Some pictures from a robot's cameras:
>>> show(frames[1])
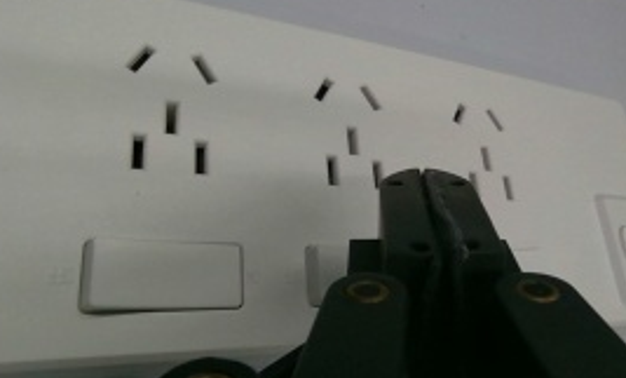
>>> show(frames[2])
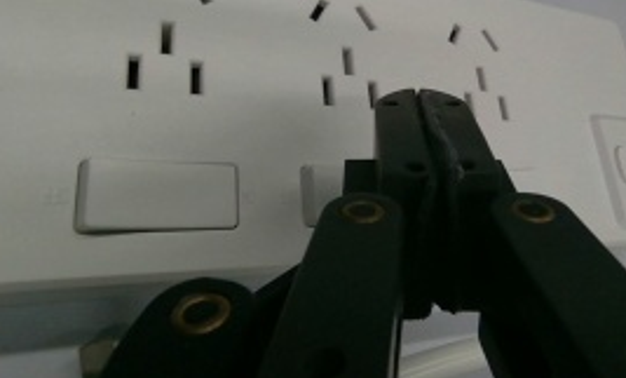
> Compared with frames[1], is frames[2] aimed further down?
Yes.
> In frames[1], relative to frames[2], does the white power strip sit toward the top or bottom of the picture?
Bottom.
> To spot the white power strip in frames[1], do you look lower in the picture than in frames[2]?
Yes.
